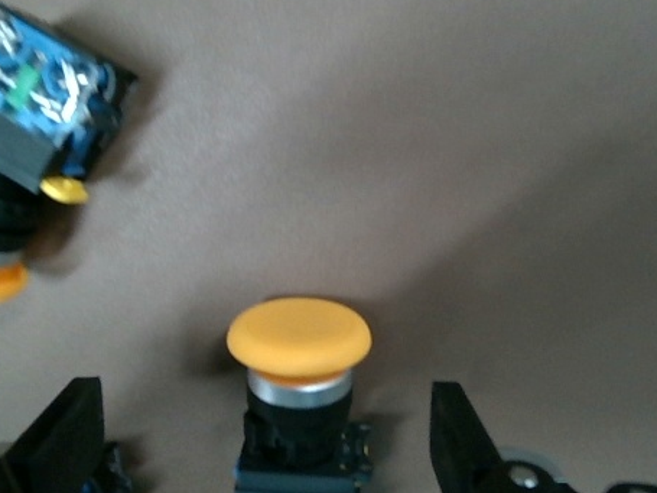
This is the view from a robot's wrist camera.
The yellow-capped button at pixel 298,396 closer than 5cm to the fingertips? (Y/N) Y
